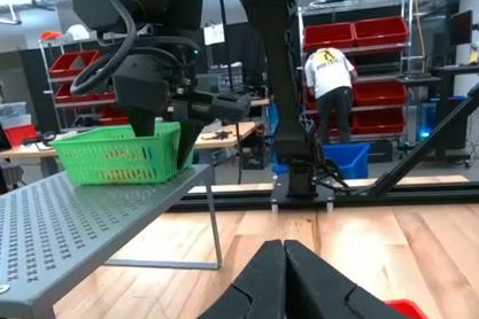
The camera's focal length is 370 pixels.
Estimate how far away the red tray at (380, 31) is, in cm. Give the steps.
Actual span ≈ 48.2 cm
Opposite edges: (355, 34), (407, 28)
Apparent span = √((407 - 355)² + (34 - 28)²) = 52 px
Distance = focal length · actual span / apparent span = 370 · 48.2 / 52 = 343.0 cm
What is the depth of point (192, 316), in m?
0.442
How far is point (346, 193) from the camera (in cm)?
74.3
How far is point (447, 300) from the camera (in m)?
0.423
